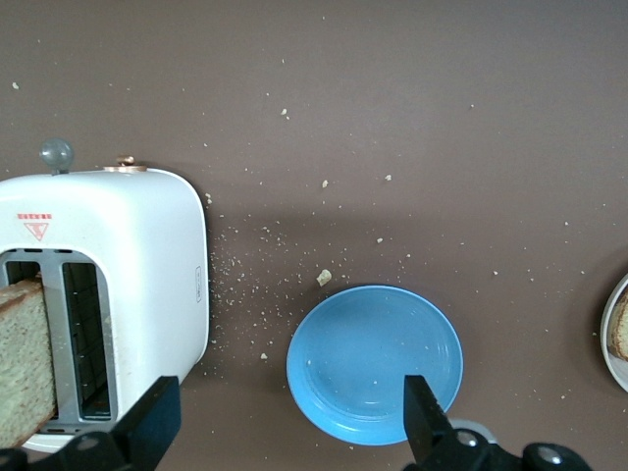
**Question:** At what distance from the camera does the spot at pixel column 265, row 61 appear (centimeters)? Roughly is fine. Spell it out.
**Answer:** thirty-nine centimetres

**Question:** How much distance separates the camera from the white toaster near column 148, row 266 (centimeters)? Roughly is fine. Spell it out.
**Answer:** twenty-nine centimetres

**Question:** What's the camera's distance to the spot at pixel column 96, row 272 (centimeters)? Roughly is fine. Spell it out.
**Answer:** twenty-seven centimetres

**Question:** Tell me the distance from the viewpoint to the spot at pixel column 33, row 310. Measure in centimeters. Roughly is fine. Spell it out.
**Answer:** twenty-seven centimetres

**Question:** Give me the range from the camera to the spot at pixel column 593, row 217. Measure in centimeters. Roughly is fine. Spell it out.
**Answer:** forty-one centimetres

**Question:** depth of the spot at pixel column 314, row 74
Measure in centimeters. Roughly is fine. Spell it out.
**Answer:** thirty-nine centimetres

